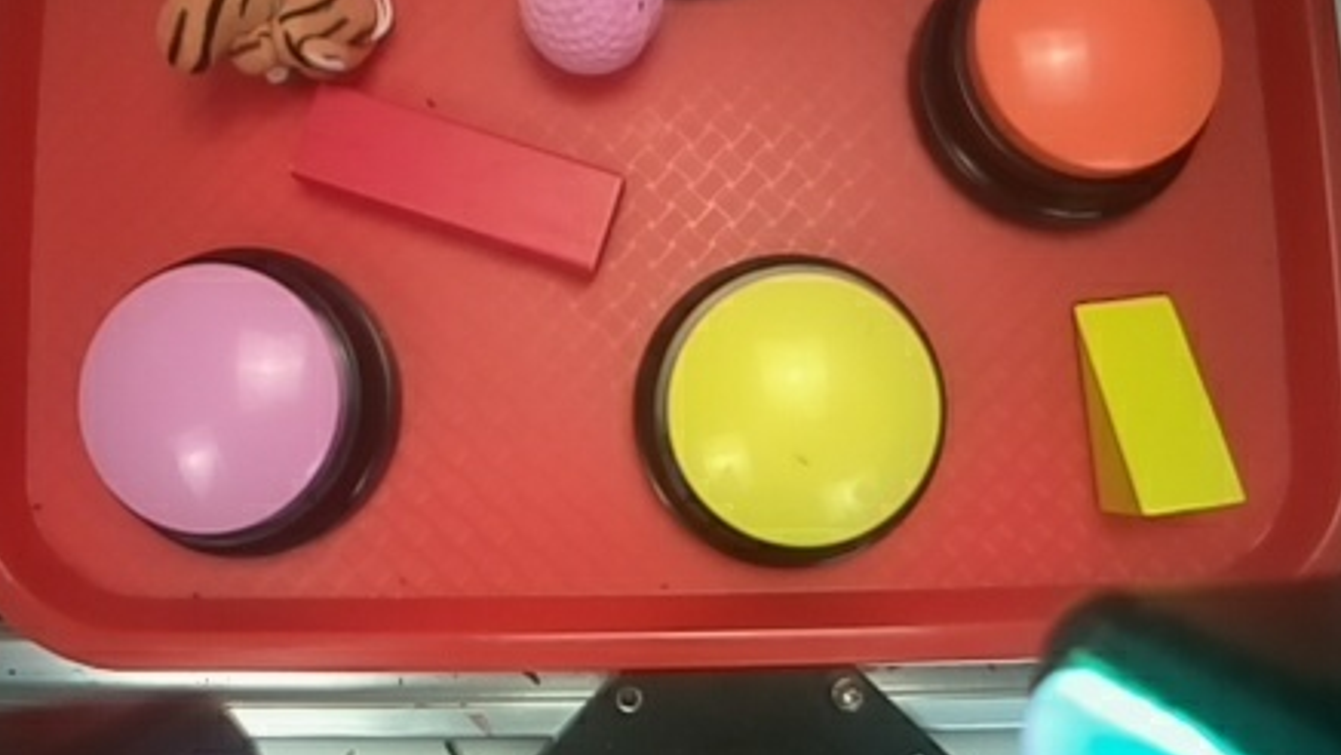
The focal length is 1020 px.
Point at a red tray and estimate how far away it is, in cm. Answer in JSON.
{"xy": [38, 105], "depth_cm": 30.0}
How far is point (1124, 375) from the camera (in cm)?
29.1
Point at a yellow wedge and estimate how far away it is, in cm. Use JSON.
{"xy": [1155, 409], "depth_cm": 28.9}
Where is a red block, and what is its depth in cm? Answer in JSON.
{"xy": [458, 182], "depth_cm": 28.9}
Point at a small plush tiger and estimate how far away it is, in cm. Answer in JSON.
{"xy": [271, 10], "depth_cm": 27.6}
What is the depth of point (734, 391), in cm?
26.8
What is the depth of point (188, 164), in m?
0.300
